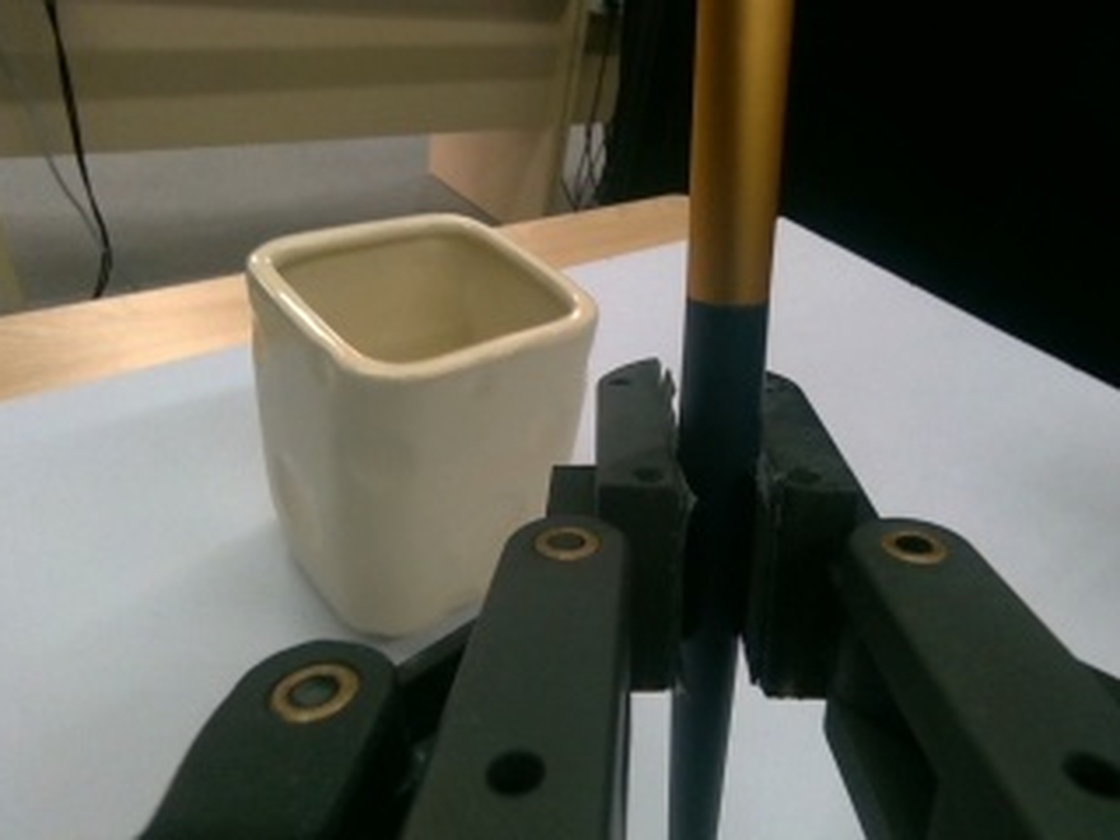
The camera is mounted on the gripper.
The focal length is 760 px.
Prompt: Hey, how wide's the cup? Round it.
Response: 10 centimetres

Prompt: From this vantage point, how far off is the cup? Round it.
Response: 27 centimetres

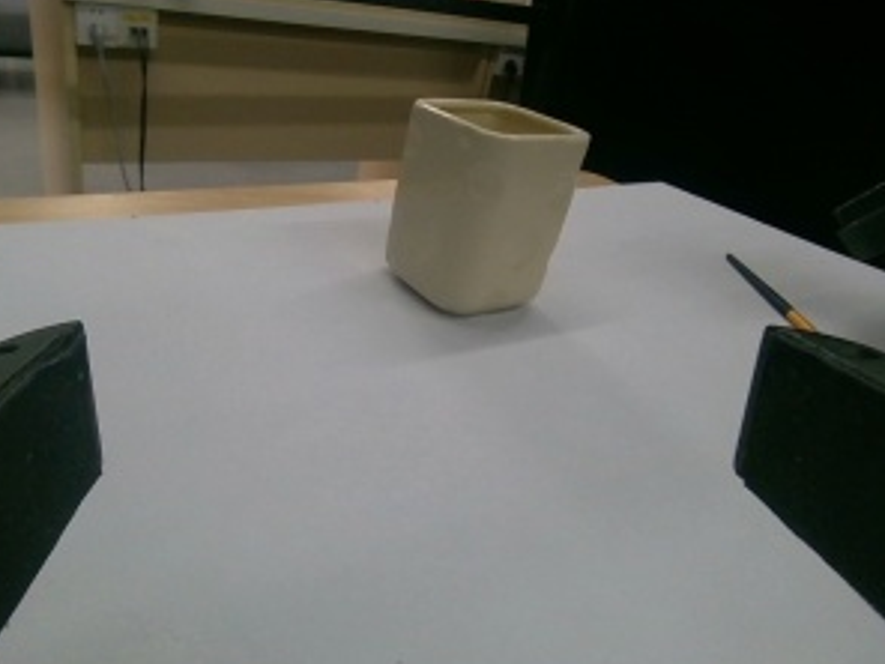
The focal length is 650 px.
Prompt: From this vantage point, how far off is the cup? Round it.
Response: 33 centimetres

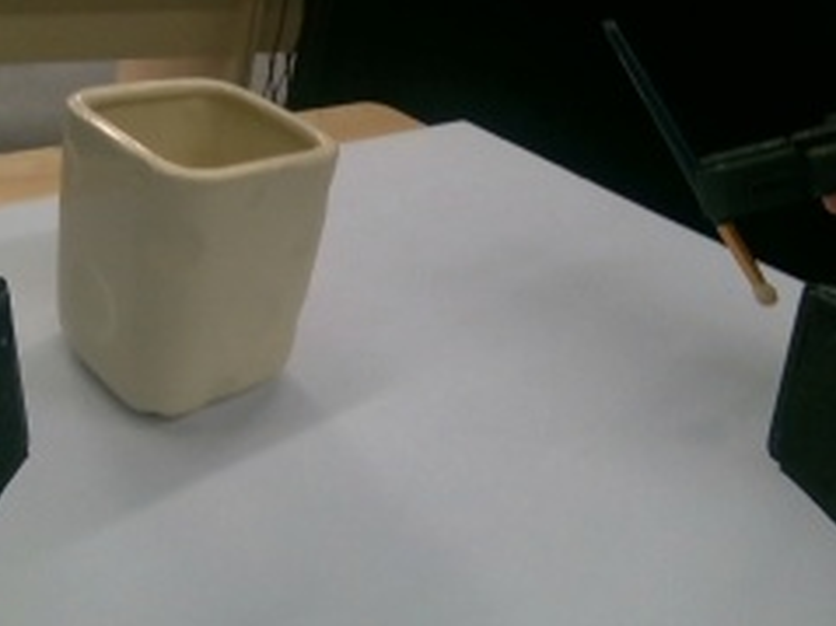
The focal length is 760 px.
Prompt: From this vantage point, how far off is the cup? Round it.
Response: 26 centimetres

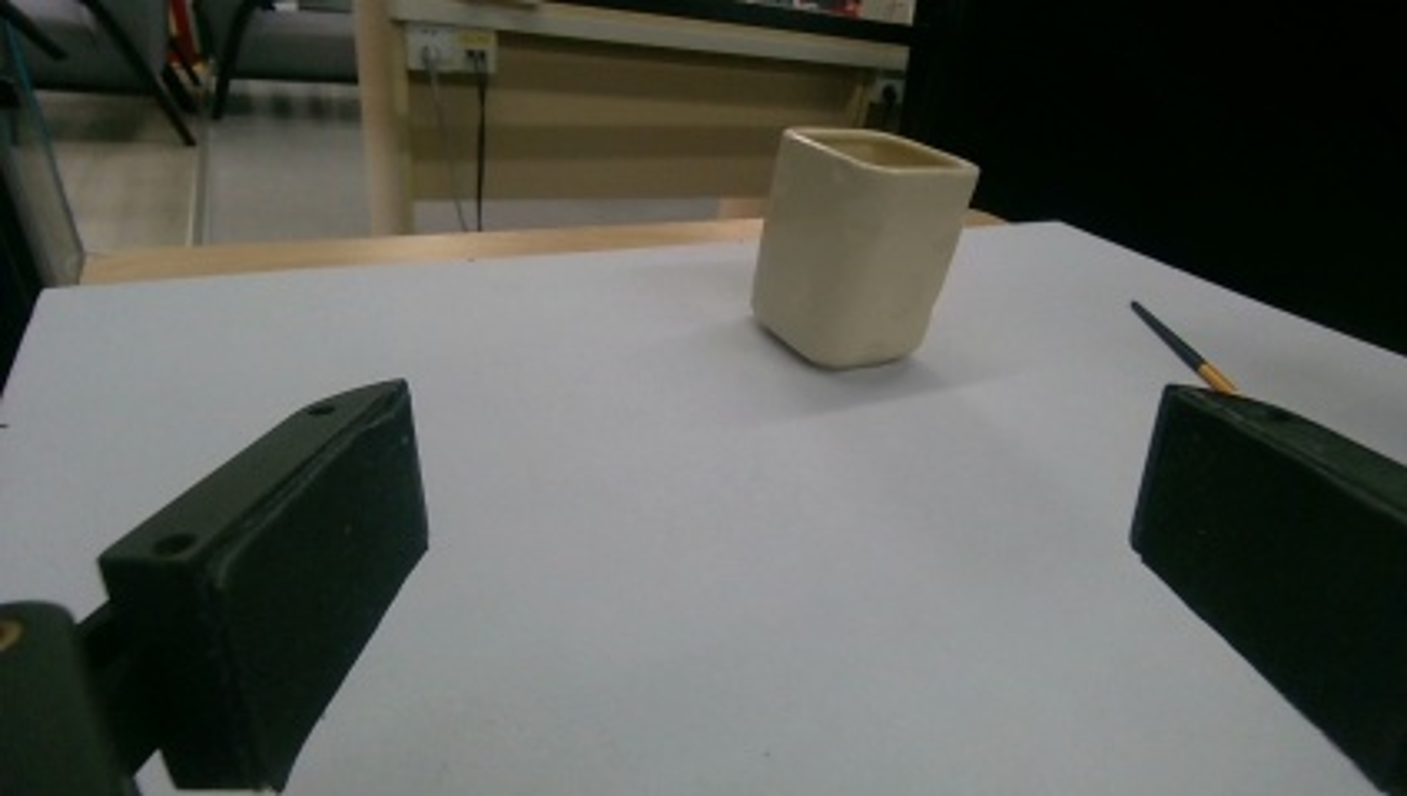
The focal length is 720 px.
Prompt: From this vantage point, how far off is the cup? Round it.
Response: 33 centimetres

